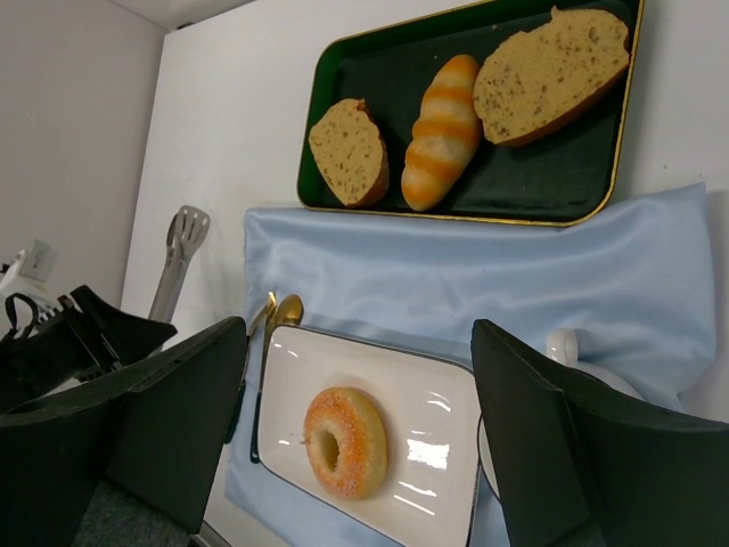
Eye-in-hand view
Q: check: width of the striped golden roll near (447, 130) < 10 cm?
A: yes
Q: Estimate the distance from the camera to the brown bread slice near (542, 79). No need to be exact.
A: about 32 cm
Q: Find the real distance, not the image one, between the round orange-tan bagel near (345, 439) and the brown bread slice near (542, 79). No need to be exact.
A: about 32 cm
